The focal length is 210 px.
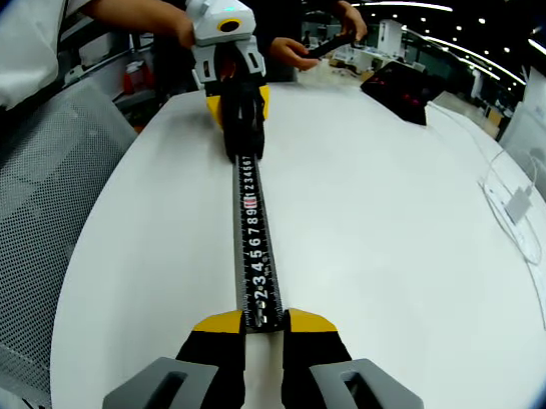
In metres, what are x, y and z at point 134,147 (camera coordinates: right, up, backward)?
(-0.215, 0.090, -0.272)

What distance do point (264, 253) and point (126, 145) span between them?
1.100 feet

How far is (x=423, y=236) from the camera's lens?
0.542ft

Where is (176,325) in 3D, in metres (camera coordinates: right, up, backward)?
(-0.064, -0.082, -0.115)

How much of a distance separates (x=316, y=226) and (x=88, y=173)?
0.31m

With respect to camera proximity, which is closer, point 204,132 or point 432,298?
point 432,298

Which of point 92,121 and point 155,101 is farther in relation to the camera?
point 155,101

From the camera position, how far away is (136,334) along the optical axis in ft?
0.34

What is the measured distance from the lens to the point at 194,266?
0.14 meters

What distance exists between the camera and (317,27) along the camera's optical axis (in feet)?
13.24

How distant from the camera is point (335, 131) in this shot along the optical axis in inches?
11.05

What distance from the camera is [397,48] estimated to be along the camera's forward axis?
11.359 ft

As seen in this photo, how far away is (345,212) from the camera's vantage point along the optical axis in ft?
0.60

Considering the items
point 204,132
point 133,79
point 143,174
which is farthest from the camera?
point 133,79

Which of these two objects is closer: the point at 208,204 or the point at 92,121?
the point at 208,204

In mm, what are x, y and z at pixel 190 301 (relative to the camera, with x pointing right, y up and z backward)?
(-56, -67, -127)

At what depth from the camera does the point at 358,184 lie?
0.683 ft

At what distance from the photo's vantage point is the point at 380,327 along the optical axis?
0.379 feet

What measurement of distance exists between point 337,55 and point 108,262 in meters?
4.98

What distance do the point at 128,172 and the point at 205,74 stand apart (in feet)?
0.54

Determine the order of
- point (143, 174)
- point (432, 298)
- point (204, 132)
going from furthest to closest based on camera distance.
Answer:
1. point (204, 132)
2. point (143, 174)
3. point (432, 298)

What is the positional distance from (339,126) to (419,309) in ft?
0.86

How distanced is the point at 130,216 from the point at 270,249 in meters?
0.14
